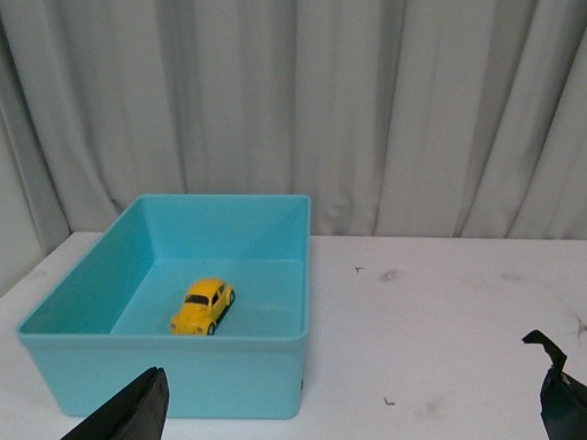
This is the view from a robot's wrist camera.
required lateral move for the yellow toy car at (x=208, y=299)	Left
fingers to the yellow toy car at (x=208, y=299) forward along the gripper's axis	13 inches
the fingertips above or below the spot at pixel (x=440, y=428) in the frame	Above
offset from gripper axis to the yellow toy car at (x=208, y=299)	4 inches left; 8 inches down
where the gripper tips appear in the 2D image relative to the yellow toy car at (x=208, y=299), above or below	Below
